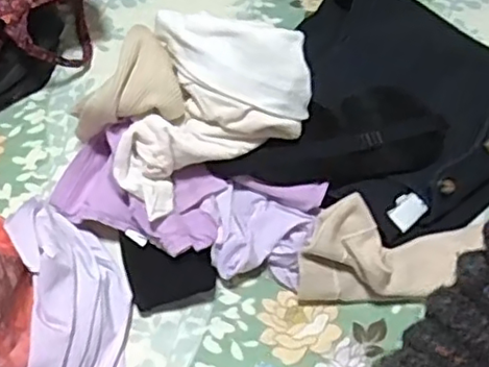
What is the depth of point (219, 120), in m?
0.49
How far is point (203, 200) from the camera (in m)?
0.54
